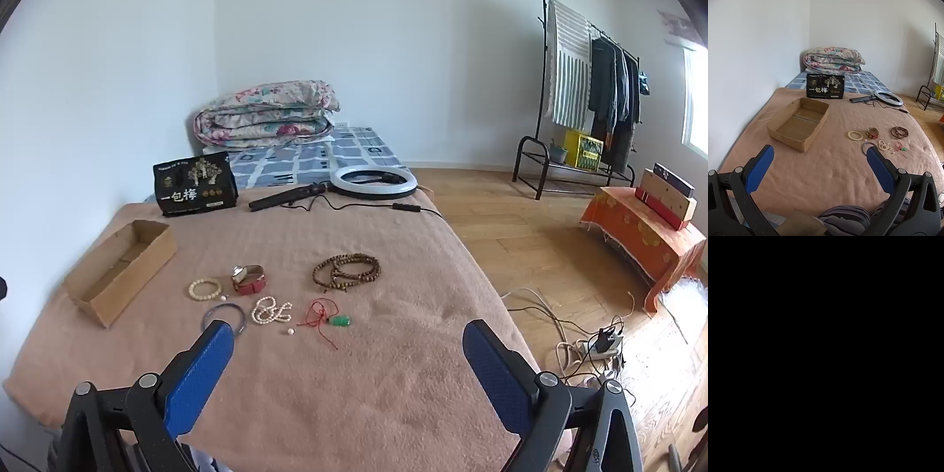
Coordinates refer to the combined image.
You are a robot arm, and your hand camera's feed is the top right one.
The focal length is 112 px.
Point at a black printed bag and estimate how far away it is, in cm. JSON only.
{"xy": [825, 88], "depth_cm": 66.4}
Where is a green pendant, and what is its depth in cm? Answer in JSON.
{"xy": [901, 148], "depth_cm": 36.8}
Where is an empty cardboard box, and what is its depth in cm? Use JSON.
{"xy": [798, 123], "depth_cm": 48.1}
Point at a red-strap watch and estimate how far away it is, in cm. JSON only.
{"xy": [872, 133], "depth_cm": 44.7}
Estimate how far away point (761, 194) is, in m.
0.226
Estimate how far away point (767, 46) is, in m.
0.530
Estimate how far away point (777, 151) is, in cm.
36.1
